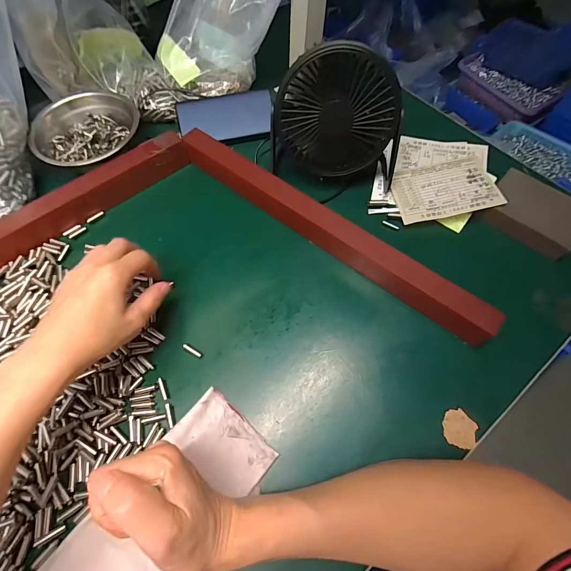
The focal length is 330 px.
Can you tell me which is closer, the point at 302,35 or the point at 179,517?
the point at 179,517

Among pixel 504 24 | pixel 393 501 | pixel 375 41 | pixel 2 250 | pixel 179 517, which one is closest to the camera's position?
pixel 179 517

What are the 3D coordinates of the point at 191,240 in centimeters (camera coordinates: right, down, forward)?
(-11.0, -5.2, 38.2)

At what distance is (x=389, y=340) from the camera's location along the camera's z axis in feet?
1.062

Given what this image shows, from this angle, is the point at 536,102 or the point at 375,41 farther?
the point at 375,41

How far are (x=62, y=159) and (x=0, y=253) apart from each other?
0.130m

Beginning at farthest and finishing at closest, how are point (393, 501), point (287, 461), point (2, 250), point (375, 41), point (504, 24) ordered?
1. point (375, 41)
2. point (504, 24)
3. point (2, 250)
4. point (287, 461)
5. point (393, 501)

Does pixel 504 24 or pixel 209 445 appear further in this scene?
pixel 504 24

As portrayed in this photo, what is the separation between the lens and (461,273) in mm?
372

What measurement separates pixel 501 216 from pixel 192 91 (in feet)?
1.375

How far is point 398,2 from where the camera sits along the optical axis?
1529 millimetres

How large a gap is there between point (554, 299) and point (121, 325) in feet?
1.368

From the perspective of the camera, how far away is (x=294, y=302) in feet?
1.118

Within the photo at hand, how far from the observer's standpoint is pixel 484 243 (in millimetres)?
369

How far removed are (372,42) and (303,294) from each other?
1520mm

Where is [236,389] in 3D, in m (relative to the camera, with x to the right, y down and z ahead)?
(-0.046, 0.098, 0.304)

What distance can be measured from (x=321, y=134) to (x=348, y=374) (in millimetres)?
258

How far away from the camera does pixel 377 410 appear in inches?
11.57

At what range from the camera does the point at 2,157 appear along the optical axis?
0.355m

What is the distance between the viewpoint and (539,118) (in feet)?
3.980

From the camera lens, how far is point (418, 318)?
0.321 meters

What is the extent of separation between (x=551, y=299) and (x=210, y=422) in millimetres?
362

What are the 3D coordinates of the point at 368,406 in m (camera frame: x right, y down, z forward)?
(0.074, 0.109, 0.293)
